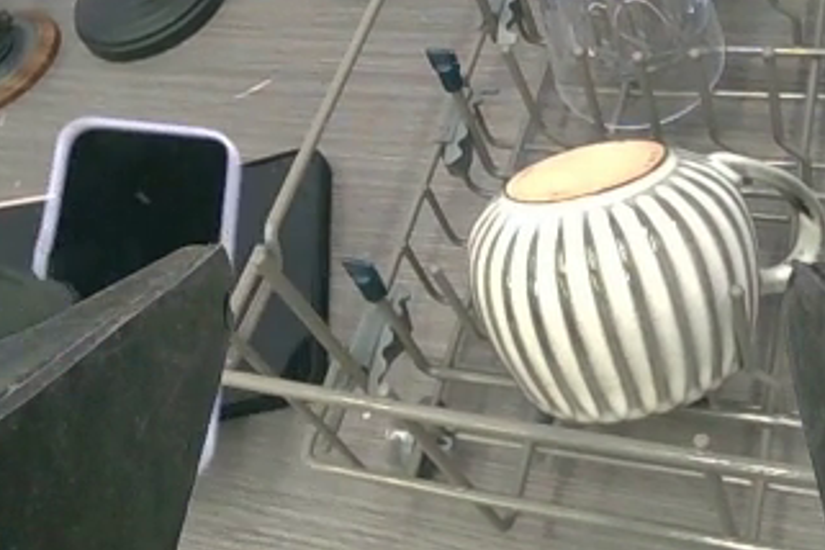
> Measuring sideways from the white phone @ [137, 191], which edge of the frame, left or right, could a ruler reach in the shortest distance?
Left.
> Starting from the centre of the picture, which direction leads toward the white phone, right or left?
Left.
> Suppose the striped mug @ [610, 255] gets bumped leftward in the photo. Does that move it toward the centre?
Yes.
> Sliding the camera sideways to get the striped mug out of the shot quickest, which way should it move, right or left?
Left.
